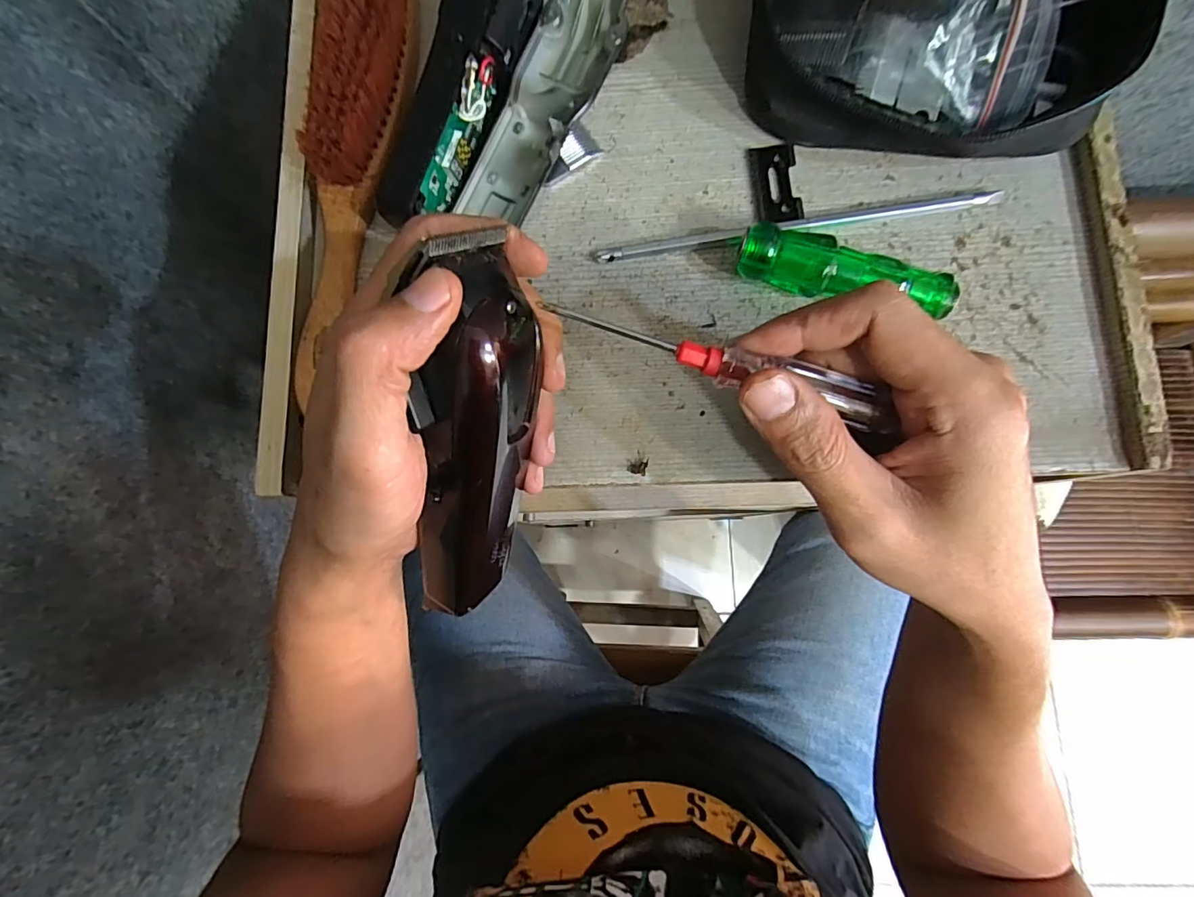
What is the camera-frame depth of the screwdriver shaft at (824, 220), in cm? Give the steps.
Edges: (594, 256), (1005, 194)
True span parallel to the image plane ≈ 19.9 cm
Span in the image = √((1005 - 594)² + (256 - 194)²) = 416 px
Focal length ≈ 530 px
Depth = focal length · true span / span in the image = 530 · 19.9 / 416 = 25.4 cm
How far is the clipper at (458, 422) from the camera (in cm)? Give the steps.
Edges: (437, 235), (473, 610)
True span parallel to the image plane ≈ 14.9 cm
Span in the image = √((473 - 437)² + (610 - 235)²) = 377 px
Depth = focal length · true span / span in the image = 530 · 14.9 / 377 = 20.9 cm
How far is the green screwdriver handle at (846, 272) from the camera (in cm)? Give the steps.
Edges: (738, 250), (960, 292)
True span parallel to the image plane ≈ 10.2 cm
Span in the image = √((960 - 738)² + (292 - 250)²) = 226 px
Depth = focal length · true span / span in the image = 530 · 10.2 / 226 = 23.9 cm
